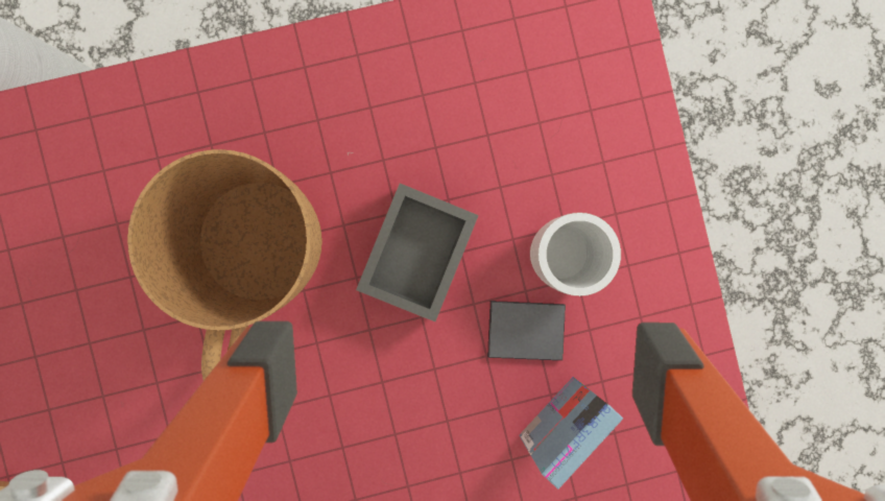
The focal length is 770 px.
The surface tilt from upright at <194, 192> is 4°.
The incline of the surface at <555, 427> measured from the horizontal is 90°.
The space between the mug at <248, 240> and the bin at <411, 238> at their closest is 3 cm.
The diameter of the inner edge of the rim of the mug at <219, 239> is 9 cm.
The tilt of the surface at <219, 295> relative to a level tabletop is 84°.
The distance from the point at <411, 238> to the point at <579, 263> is 12 cm.
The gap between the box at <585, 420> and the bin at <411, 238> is 10 cm.
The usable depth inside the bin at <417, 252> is 3 cm.
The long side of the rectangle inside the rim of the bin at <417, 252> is 6 cm.
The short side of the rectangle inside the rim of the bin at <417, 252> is 4 cm.
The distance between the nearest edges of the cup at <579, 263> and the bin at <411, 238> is 4 cm.
